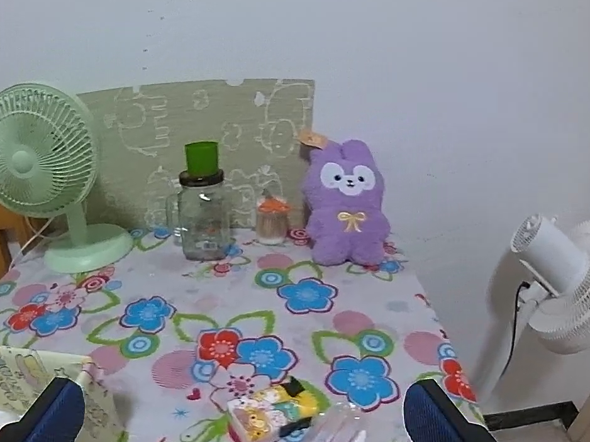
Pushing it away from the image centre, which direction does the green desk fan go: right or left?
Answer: Left
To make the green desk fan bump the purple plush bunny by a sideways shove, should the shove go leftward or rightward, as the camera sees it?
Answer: Rightward
